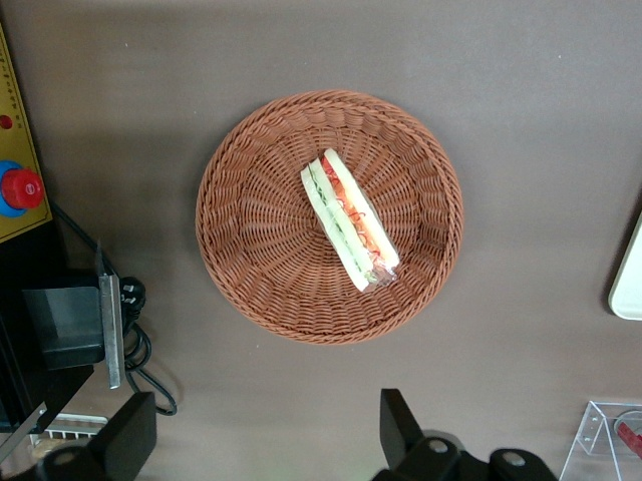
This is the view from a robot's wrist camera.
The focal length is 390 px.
Set the gripper width for the round reddish-brown basket located at (250, 252): how wide is it? No need to be exact. Reply in plain English.
=> Around 0.29 m across.
Say the depth of the round reddish-brown basket located at (250, 252). No need to be exact. Reply in plain English.
=> Estimated at 0.48 m.
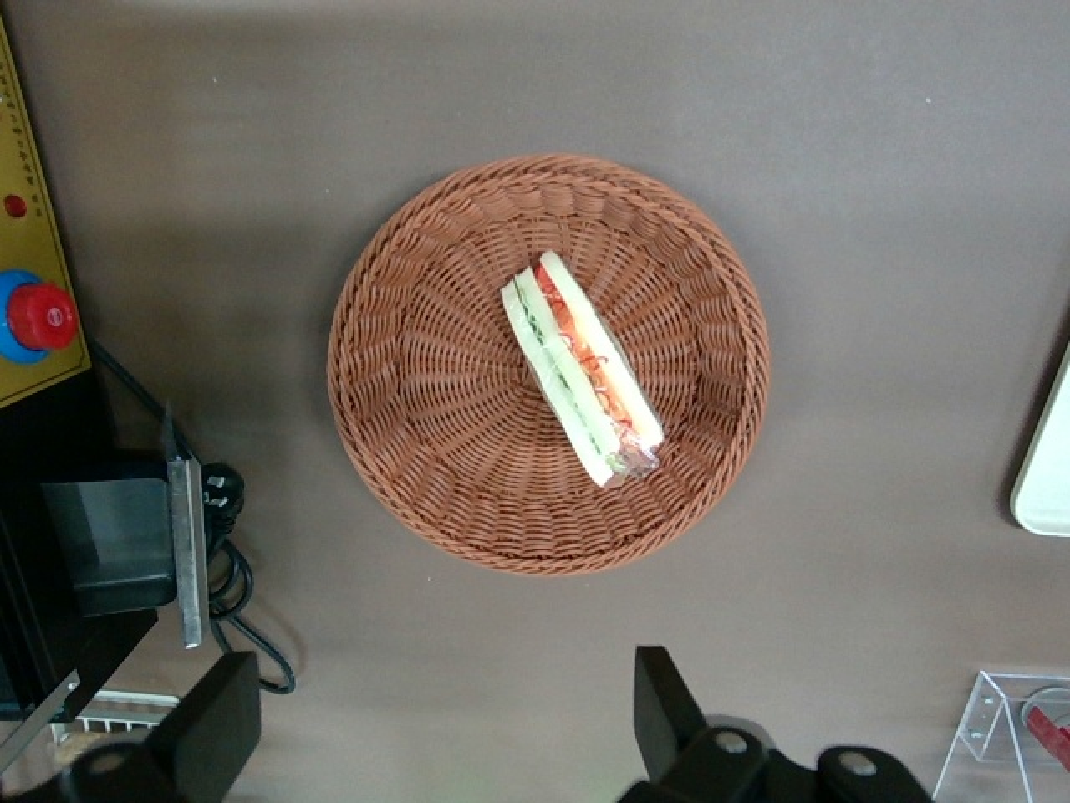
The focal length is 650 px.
Set the gripper width for the basket located at (417, 452): how wide is it? No need to be exact. Reply in plain English.
=> Around 0.29 m across.
Say the depth of the sandwich located at (579, 370). No need to be exact. Reply in plain English.
=> Estimated at 0.38 m.
